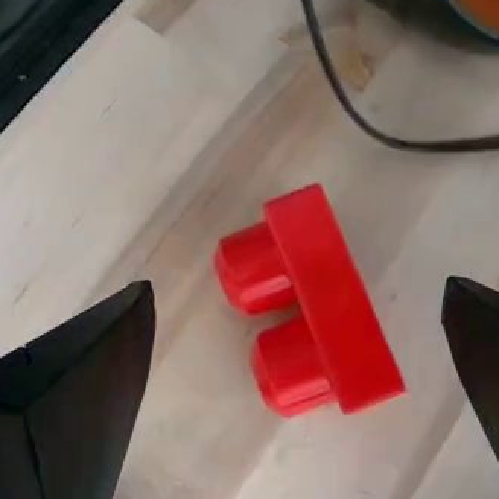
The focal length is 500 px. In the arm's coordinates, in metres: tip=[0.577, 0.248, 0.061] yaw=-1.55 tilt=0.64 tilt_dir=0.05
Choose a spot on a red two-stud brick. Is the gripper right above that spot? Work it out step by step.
Red two-stud brick: pixel (312, 303)
Going straight down, the gripper lands at: (304, 317)
Offset right in the picture ~ 0.003 m
Offset up in the picture ~ 0.004 m
Picture right, in the arm's axes = (cos(yaw), sin(yaw)) = (cos(-1.55), sin(-1.55)) = (0.021, -1.000)
Picture up, in the arm's axes = (-sin(yaw), cos(yaw)) = (1.000, 0.021)
Move = offset right * picture right + offset up * picture up = 0.003 * (0.021, -1.000) + 0.004 * (1.000, 0.021) = (0.004, -0.003) m
New position = tip + move = (0.577, 0.248) + (0.004, -0.003) = (0.581, 0.245) m
Length of the move = sqrt(0.004**2 + (-0.003)**2) = 0.005 m
Lined up (within 0.02 m)? 0.005 < 0.02, so yes
